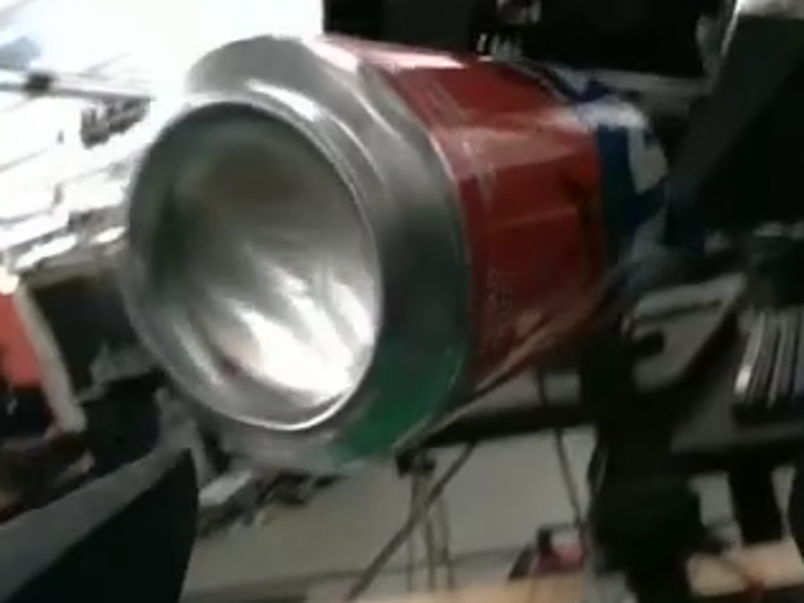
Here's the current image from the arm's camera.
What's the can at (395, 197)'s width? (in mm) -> ~82 millimetres
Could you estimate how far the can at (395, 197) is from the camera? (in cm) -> ~10.5 centimetres
